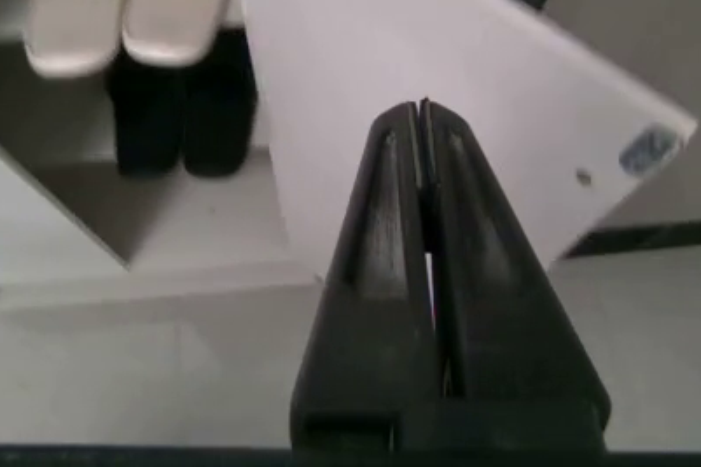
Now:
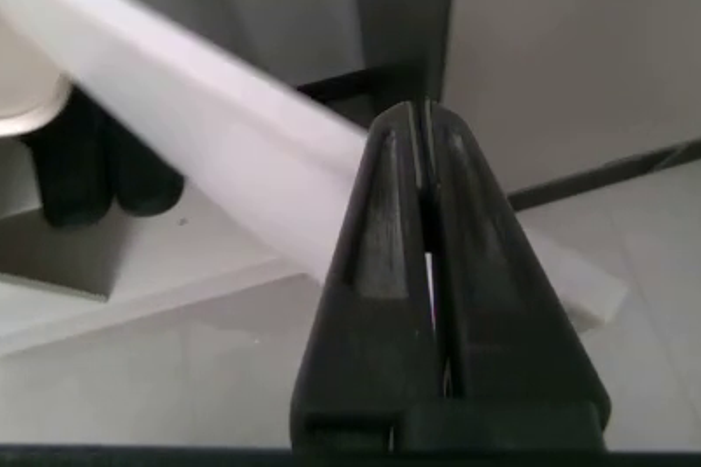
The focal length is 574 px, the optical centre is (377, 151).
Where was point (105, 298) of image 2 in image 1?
[127, 265]
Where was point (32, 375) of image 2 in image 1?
[26, 337]
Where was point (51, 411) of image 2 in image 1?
[37, 376]
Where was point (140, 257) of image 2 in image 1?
[167, 235]
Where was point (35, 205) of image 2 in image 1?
[109, 151]
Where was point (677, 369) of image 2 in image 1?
[640, 438]
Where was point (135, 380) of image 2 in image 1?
[126, 359]
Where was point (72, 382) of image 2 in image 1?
[64, 350]
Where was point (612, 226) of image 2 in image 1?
[595, 293]
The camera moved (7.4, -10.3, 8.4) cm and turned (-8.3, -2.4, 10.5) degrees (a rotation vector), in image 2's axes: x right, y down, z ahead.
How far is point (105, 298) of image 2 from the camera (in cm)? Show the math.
In image 1: (127, 265)
Lens distortion: small
Without the rotation = (127, 265) rotated by (8.3, 2.4, -10.5) degrees = (177, 219)
Shift in y = 219 − 298 = -79 px
Pixels from centre = 219 − 151 = 68 px
Depth = (focal length × move down − pixels from centre × move ahead) / shift = (574 × (-10.3) − 68 × 8.4) / (-79) = (-5912.2 − 571.2) / (-79) = -6483.4 / (-79) = 82.1 cm
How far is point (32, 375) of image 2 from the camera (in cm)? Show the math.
In image 1: (26, 337)
Lens distortion: small
Without the rotation = (26, 337) rotated by (8.3, 2.4, -10.5) degrees = (101, 300)
Shift in y = 300 − 375 = -75 px
Pixels from centre = 300 − 151 = 149 px
Depth = (focal length × move down − pixels from centre × move ahead) / shift = (574 × (-10.3) − 149 × 8.4) / (-75) = (-5912.2 − 1251.6) / (-75) = -7163.8 / (-75) = 95.5 cm
